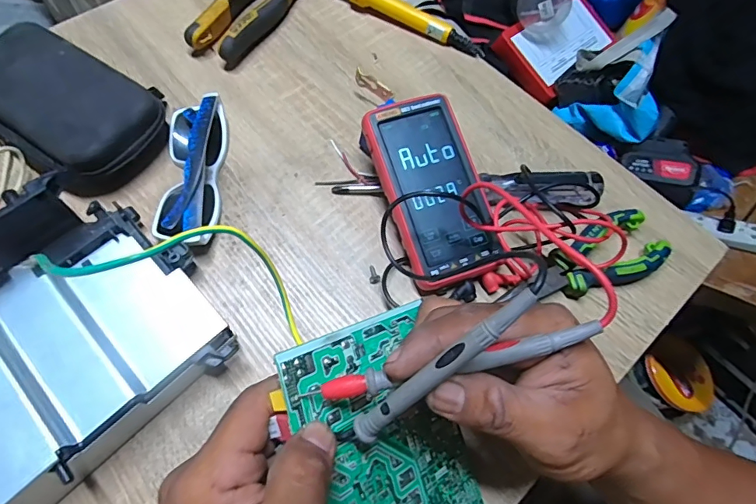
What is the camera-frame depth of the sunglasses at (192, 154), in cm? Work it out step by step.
Edges: (209, 94), (185, 231)
Physical size parallel to the image plane ≈ 11.6 cm
Size in the image = sqrt((209 - 185)^2 + (231 - 94)^2) = 139 px
Focal length ≈ 450 px
Depth = focal length * physical size / size in the image = 450 * 11.6 / 139 = 37.6 cm
